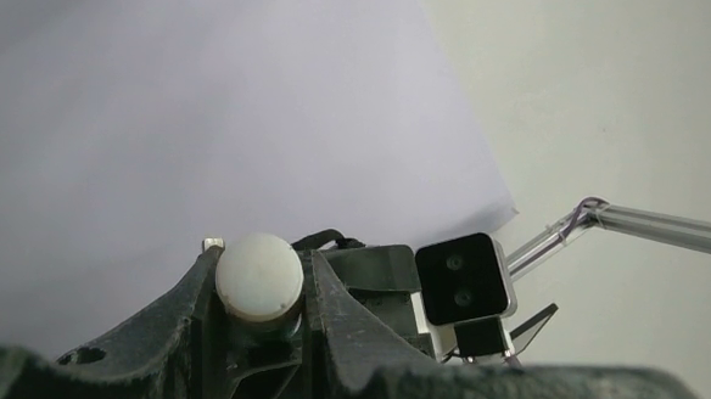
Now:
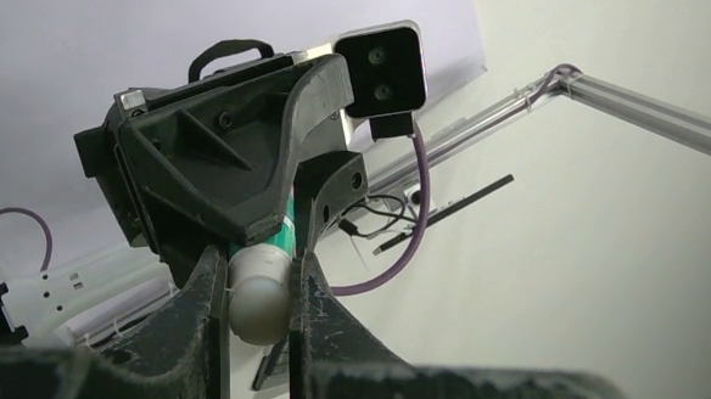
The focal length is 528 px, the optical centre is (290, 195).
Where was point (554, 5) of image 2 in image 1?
[571, 149]
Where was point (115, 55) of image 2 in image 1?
[172, 223]
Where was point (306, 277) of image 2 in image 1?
on the gripper
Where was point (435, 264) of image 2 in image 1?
out of view
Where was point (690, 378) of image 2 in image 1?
out of view
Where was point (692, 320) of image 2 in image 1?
out of view
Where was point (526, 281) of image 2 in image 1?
out of view
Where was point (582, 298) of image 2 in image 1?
out of view
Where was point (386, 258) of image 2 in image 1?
out of view
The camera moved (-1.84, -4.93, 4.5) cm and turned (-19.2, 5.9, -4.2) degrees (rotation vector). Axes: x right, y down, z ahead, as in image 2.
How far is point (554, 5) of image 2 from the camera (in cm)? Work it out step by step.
In image 1: (571, 149)
Lens distortion: small
With the camera's turn undone = (571, 149) rotated by (19.2, -5.9, 4.2) degrees = (533, -14)
Disparity in x = 533 - 554 = -21 px
Pixels from centre = 533 - 290 = 243 px
Depth = (focal length · move right - pixels from centre · move ahead) / disparity = (528 · (-1.84) - 243 · 4.5) / (-21) = (-971.52 - 1093.5) / (-21) = -2065.02 / (-21) = 98.3 cm
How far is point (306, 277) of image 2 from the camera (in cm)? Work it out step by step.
In image 1: it moves with the camera, so can't triangulate
Depth ≈ 11.7 cm
